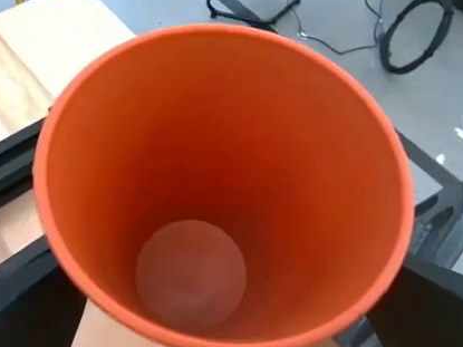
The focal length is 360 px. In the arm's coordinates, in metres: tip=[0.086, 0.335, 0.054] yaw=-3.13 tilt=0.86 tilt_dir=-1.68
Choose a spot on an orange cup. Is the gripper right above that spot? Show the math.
Orange cup: pixel (222, 181)
Going straight down, the gripper lands at: (200, 295)
Offset right in the image ~ 0.002 m
Offset up in the image ~ 0.032 m
Image right, in the arm's axes = (cos(yaw), sin(yaw)) = (cos(-3.13), sin(-3.13)) = (-1.000, -0.012)
Image up, in the arm's axes = (-sin(yaw), cos(yaw)) = (0.012, -1.000)
Move = offset right * image right + offset up * image up = 0.002 * (-1.000, -0.012) + 0.032 * (0.012, -1.000) = (-0.002, -0.032) m
Goal = tip + move = (0.086, 0.335) + (-0.002, -0.032) = (0.084, 0.303) m
Distance to move = sqrt((-0.002)**2 + (-0.032)**2) = 0.032 m
Lined up (within 0.02 m)? 0.032 >= 0.02, so no
